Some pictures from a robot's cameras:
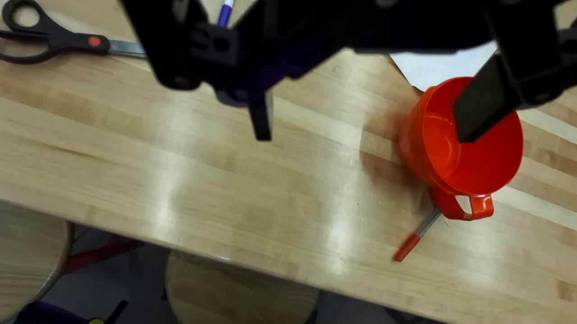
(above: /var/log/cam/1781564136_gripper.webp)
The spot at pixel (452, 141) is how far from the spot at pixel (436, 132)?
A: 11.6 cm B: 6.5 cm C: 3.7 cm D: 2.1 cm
D
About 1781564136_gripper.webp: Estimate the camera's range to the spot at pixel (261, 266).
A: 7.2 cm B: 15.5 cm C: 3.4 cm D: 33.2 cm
D
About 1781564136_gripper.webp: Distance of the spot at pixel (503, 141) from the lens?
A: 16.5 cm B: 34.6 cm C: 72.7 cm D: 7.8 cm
B
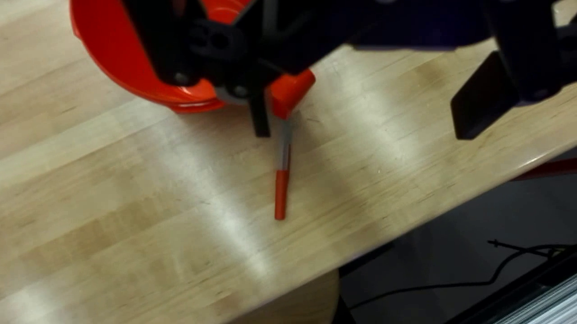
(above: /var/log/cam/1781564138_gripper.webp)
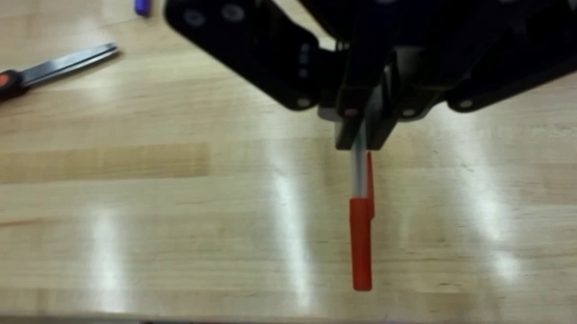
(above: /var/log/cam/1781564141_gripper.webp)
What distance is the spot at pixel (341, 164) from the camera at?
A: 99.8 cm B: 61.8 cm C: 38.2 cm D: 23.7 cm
D
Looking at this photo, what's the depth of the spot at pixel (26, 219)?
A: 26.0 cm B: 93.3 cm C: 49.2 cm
A
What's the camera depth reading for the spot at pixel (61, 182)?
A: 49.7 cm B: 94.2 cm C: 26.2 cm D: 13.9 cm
C
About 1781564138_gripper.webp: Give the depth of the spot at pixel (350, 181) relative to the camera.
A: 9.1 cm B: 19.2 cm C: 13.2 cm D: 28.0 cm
D
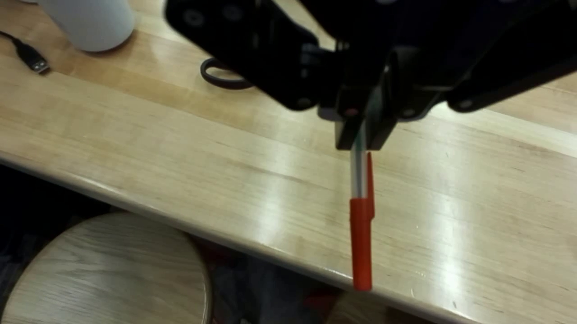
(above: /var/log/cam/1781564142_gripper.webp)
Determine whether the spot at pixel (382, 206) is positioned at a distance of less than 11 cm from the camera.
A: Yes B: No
B
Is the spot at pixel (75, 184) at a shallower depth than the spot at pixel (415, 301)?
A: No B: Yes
A
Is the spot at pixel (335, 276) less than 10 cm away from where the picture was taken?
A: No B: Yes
A
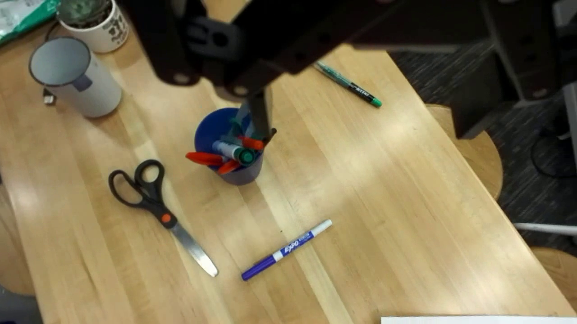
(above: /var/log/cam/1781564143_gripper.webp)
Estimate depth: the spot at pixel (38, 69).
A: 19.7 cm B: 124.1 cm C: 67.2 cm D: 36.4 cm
D
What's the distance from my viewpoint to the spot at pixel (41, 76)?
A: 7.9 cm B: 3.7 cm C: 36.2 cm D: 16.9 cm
C
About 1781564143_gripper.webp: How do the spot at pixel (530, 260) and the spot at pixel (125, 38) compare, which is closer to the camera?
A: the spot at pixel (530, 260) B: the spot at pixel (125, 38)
A
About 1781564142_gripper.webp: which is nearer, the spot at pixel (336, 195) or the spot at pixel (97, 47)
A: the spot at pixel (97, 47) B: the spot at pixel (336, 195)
B
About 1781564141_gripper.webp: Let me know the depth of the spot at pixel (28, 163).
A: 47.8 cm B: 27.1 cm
B
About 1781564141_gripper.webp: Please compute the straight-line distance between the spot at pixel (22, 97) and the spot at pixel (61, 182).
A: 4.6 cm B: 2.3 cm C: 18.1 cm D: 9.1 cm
D
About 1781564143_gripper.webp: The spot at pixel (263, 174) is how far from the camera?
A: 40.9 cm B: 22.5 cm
A
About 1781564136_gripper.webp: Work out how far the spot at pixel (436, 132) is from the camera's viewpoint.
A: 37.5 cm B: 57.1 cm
A
